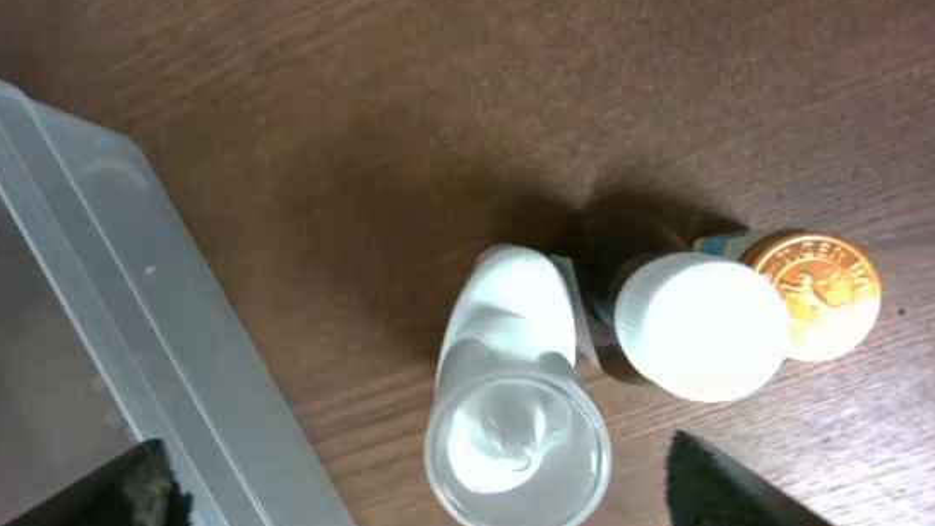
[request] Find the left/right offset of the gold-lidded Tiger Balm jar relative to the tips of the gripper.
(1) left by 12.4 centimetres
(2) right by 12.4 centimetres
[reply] 2
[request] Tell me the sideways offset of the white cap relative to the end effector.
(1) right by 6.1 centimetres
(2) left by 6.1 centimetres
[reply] 1
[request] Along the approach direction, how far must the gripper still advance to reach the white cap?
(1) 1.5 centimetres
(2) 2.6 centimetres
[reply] 2
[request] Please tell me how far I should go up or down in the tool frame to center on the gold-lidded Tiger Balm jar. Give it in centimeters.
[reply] up by 0.3 centimetres
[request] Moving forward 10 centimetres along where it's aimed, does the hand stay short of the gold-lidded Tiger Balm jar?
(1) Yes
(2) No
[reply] 2
